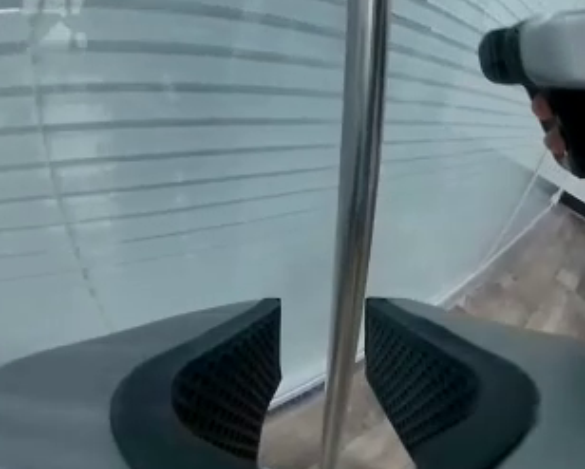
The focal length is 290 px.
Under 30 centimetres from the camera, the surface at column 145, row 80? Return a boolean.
true
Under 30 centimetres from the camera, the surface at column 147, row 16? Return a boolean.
true
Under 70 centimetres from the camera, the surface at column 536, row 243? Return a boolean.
false
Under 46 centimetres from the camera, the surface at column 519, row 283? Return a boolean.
false
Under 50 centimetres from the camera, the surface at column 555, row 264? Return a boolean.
false
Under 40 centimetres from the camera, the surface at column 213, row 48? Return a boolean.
true
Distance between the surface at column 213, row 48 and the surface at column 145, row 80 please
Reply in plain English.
Roughly 4.5 centimetres.
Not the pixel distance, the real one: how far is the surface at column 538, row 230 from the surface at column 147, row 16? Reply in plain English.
Roughly 167.2 centimetres.
